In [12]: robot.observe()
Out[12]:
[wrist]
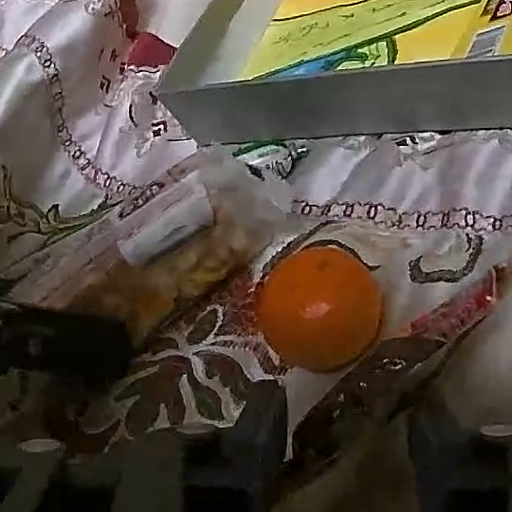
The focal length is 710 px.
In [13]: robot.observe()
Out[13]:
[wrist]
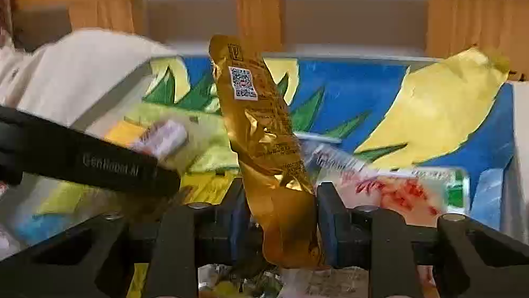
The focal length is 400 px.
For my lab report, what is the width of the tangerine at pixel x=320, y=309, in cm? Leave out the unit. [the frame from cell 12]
3.5
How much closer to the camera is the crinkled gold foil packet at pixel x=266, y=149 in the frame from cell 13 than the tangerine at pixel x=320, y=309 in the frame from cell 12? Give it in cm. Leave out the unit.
4.9
